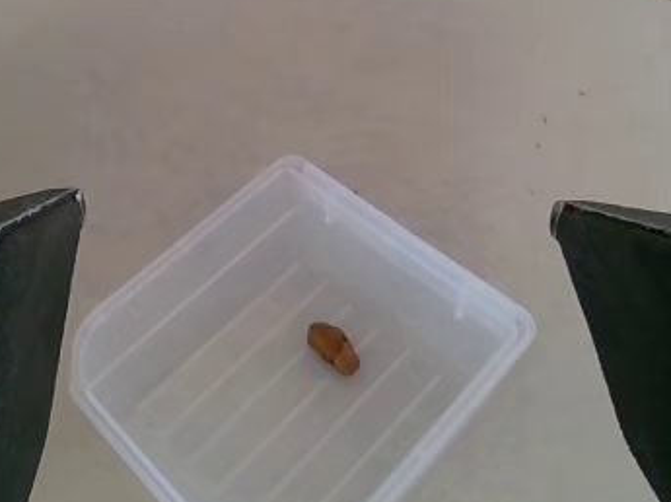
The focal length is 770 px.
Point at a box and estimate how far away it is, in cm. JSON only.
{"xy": [226, 298], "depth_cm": 28.0}
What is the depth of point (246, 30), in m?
0.379
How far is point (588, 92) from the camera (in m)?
0.326
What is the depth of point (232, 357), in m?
0.265
